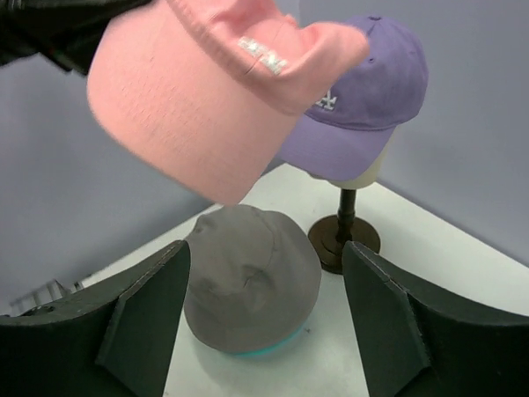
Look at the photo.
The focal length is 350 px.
From the camera's view, does the lilac brim add to the count of things on the gripper's right side?
A) no
B) yes
B
If the camera moved only as far as the pink cap at (x=203, y=77) is away, would it still fall short of the lilac brim?
A) no
B) yes
B
If this image were a map with north pointing up, which of the lilac brim or the pink cap at (x=203, y=77) would lie further north?
A) the pink cap
B) the lilac brim
A
Which direction, right or left, must x grow across the image so that the pink cap at (x=203, y=77) gets a smaller x than the lilac brim?
A) right
B) left
A
Trimming a strip off just one side edge, which side, right or left, would you crop to cut out the lilac cap at (x=341, y=136) but keep the grey hat?
A) right
B) left
A
Viewing this photo on a small screen that starts at the top and scrolls down, which of the lilac brim or the grey hat comes into view first?
A) the lilac brim
B) the grey hat
A
